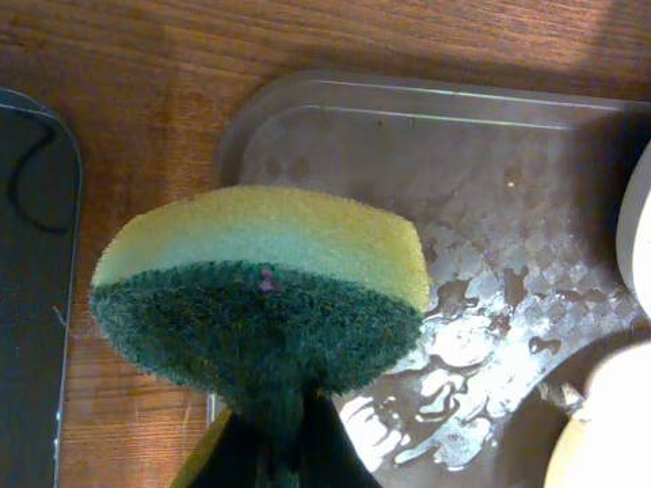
Distance of the spot at (360, 115) from the lens? That's 21.5 cm.
Does the spot at (388, 95) lie beyond 11 cm of the camera? Yes
Estimate the real-world distance between the spot at (133, 212) and the spot at (399, 388). My estimate is 18.0 cm.
